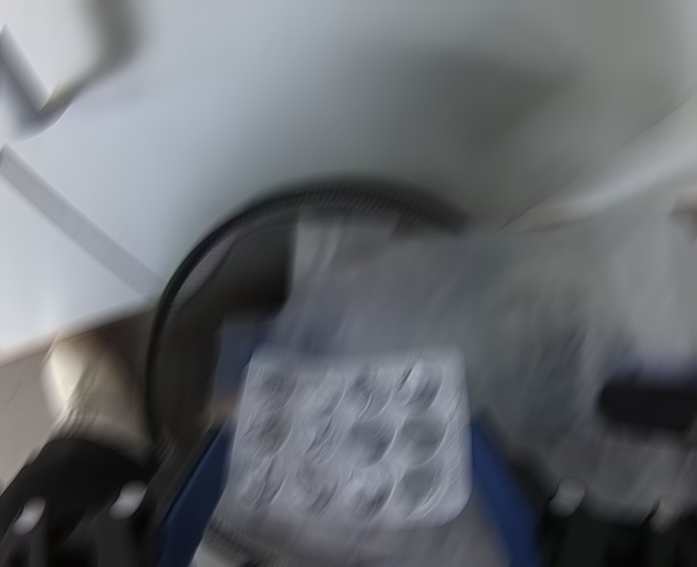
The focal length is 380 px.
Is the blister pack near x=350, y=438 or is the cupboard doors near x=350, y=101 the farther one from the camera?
the cupboard doors
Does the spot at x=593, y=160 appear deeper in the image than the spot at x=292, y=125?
yep
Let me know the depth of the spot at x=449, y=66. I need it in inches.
5.8 in
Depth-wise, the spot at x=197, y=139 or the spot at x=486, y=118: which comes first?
the spot at x=197, y=139
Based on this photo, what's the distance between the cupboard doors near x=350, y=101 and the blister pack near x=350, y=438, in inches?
5.6 in
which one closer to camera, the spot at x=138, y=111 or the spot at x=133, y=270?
the spot at x=138, y=111
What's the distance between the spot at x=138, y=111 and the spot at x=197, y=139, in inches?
1.5 in
